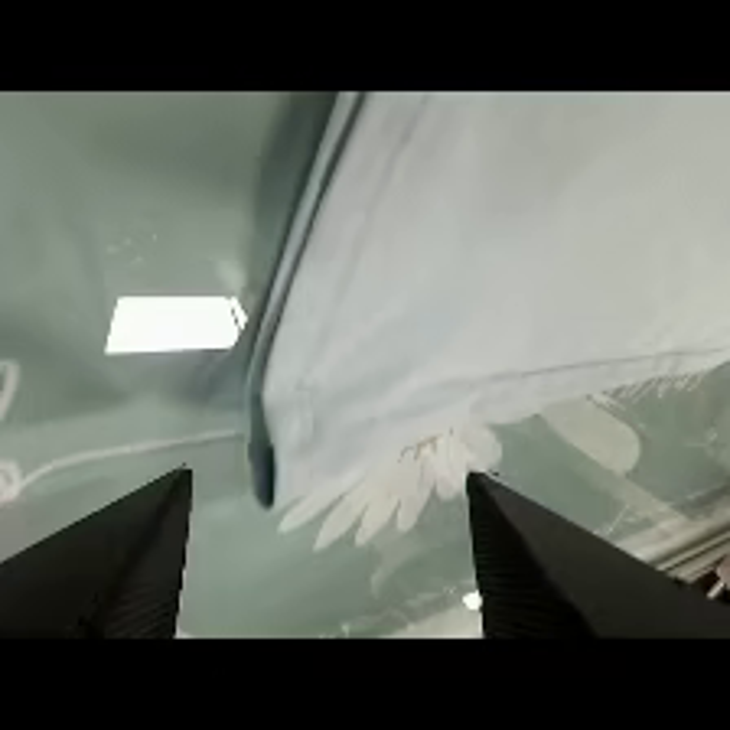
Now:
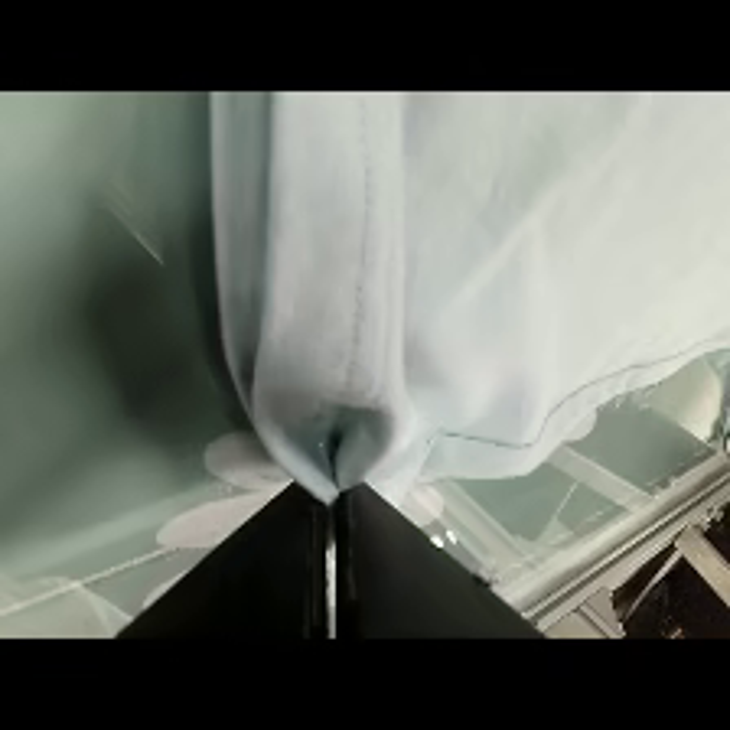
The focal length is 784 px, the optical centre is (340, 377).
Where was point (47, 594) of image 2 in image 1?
[161, 445]
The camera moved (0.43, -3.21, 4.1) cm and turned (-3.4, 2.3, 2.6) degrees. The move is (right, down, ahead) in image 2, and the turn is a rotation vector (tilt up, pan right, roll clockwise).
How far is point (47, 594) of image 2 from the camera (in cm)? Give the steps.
Same point in image 1: (161, 445)
Lens distortion: small
Corrected for the turn = (161, 445) rotated by (3.4, -2.3, -2.6) degrees = (131, 408)
Parallax in y = 408 − 594 = -186 px
Pixels from centre = 408 − 377 = 31 px
Depth = (focal length × move down − pixels from centre × move ahead) ÷ parallax = (784 × (-3.21) − 31 × 4.1) ÷ (-186) = (-2516.64 − 127.1) ÷ (-186) = -2643.74 ÷ (-186) = 14.2 cm
